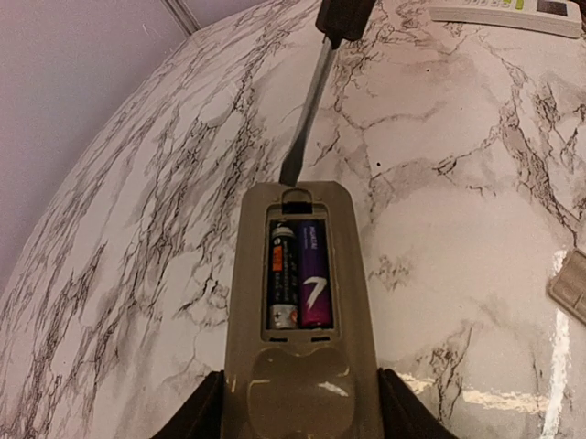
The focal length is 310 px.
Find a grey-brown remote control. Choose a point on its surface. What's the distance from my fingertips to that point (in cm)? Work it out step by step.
Where the fingertips would meet: pixel (301, 386), depth ≈ 9.3 cm
Grey-brown remote control: pixel (298, 385), depth ≈ 7.8 cm
Forward = object depth - fingertip depth = 7.8 - 9.3 = -1.5 cm
Right of the fingertips ≈ -0.1 cm
Down from the fingertips ≈ -0.9 cm
Straight-line distance = √(forward² + right² + down²) = √((-1.5)² + (-0.1)² + (-0.9)²) = 1.8 cm
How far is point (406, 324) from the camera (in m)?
0.107
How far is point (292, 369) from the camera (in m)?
0.081
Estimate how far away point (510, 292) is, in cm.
9.5
